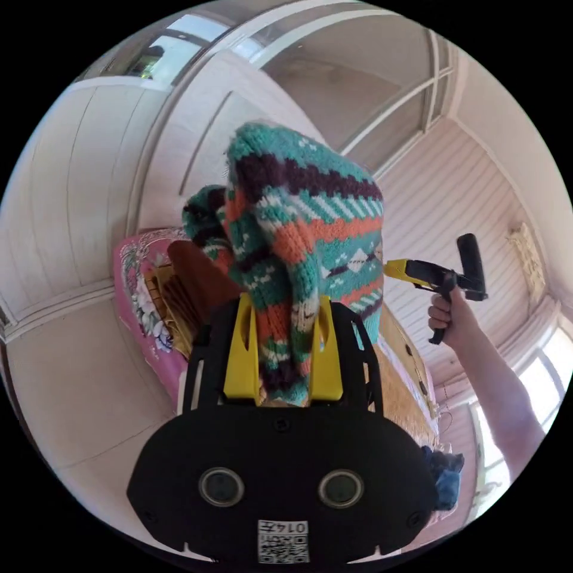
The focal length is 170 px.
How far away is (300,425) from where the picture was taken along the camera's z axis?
1.77 inches

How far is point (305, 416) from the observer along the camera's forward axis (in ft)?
0.16

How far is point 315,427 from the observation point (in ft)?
0.14

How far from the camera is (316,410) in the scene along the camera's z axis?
4.9cm

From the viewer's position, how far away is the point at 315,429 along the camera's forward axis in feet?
0.14

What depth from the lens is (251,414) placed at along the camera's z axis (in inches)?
1.87

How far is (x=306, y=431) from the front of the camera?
4.3 cm
